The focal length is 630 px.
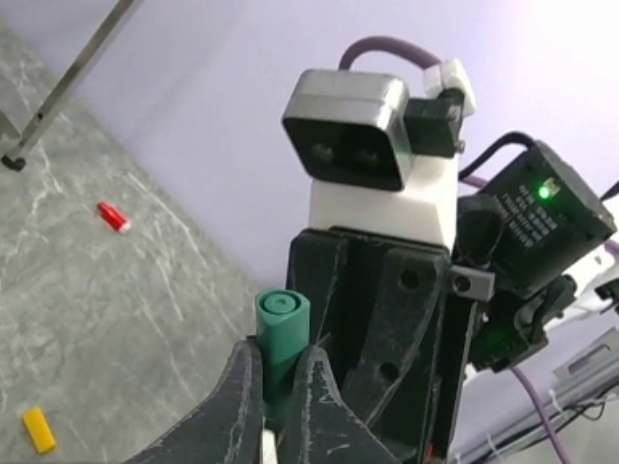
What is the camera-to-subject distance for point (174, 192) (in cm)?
87.3

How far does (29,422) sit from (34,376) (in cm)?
4.6

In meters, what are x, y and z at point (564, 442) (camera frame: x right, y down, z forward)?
(0.404, 0.332, 0.967)

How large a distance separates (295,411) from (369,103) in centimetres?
13.8

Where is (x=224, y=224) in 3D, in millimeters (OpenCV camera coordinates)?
(-117, -9, 877)

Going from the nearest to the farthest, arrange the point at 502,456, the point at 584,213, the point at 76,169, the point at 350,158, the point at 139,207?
the point at 350,158 → the point at 584,213 → the point at 76,169 → the point at 139,207 → the point at 502,456

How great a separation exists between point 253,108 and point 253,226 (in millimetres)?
156

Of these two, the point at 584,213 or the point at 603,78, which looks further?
the point at 603,78

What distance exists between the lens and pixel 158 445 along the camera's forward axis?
0.085m

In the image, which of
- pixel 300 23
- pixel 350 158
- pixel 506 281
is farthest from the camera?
pixel 300 23

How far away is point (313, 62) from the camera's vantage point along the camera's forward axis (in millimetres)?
800

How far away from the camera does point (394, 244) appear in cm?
23.3

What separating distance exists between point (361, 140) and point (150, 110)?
0.681 meters

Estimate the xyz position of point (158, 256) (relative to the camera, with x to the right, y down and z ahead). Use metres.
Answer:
(-0.167, 0.028, 0.700)

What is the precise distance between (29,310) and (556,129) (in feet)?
2.037

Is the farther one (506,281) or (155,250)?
(155,250)

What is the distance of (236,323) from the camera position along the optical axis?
0.728 metres

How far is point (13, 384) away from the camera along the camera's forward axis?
1.432 ft

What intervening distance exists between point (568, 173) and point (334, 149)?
0.384ft

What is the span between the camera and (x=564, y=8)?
2.426ft

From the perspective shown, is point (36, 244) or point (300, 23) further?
point (300, 23)

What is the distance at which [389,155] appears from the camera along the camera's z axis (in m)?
0.224

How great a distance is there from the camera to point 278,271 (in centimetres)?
88.2
